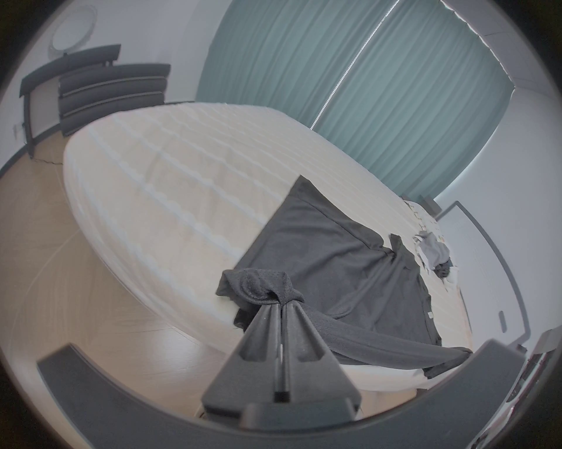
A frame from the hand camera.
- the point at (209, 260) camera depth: 0.17m
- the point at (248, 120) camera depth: 0.59m
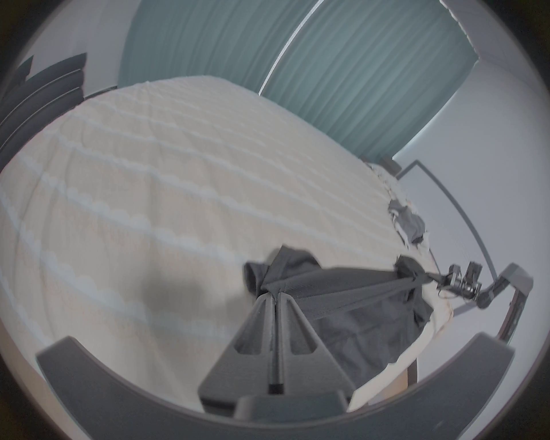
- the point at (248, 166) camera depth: 0.27m
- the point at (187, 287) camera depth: 0.12m
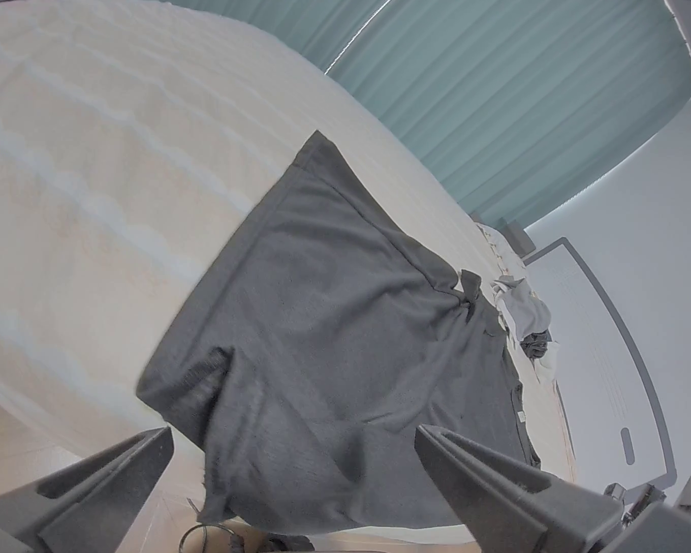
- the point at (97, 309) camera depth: 0.08m
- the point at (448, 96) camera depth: 1.36m
